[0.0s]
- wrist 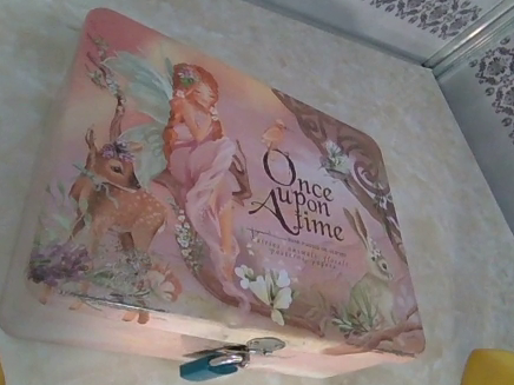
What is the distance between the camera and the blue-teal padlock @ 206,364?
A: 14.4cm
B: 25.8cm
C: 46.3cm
B
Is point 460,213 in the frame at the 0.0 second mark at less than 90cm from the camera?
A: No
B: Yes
B
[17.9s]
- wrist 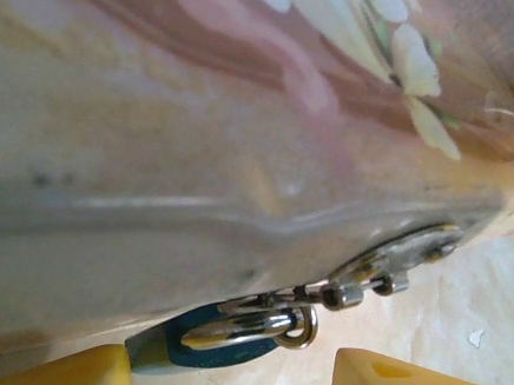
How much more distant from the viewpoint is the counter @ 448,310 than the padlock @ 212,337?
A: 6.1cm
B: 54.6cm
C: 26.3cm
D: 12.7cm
D
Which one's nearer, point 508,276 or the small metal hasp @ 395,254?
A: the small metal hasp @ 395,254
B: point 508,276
A
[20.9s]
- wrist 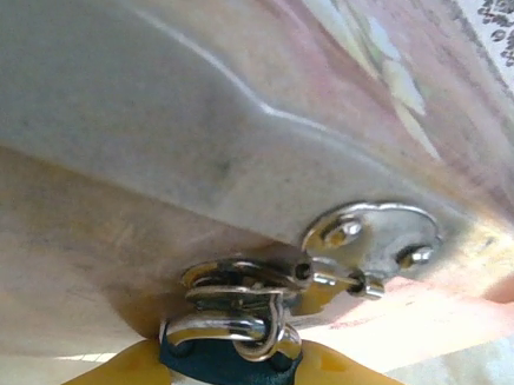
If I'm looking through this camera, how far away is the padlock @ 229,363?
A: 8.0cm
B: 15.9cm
A
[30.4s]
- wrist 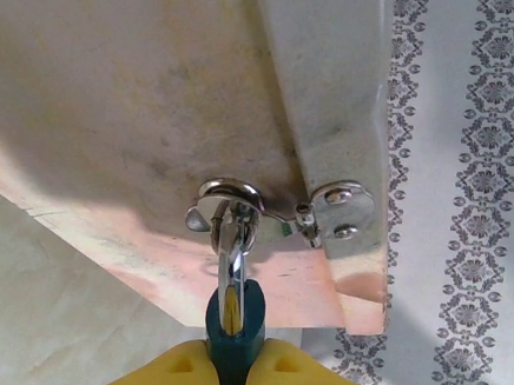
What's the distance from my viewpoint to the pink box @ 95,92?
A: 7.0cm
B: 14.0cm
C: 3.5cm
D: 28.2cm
A
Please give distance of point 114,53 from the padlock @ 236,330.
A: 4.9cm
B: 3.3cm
A
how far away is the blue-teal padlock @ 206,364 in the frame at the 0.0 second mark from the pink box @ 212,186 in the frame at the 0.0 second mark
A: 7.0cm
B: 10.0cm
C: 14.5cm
B
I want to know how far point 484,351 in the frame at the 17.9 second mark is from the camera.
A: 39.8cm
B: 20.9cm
B
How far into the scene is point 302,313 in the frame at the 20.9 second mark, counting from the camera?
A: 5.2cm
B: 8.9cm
B
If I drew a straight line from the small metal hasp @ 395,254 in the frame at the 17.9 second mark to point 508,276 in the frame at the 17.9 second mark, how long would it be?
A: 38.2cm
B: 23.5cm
B
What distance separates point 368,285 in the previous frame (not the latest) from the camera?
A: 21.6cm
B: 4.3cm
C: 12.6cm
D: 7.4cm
D
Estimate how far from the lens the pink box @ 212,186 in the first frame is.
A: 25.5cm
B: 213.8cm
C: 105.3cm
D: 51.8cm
A
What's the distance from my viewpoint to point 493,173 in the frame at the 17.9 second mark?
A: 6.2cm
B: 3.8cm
A
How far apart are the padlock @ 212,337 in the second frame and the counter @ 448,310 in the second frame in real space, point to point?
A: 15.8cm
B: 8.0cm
A
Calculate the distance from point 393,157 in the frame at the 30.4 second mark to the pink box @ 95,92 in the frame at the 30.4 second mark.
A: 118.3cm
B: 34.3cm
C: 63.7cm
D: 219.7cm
C
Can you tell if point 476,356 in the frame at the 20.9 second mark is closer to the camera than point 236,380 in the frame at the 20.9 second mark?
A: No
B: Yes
A
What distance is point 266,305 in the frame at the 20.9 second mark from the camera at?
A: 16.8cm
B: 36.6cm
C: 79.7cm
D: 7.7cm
D
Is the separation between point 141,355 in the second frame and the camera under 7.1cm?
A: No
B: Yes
A
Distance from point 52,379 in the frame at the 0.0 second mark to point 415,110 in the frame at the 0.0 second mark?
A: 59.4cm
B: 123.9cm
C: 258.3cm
A
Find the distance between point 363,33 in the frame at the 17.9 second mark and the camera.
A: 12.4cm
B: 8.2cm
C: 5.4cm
C
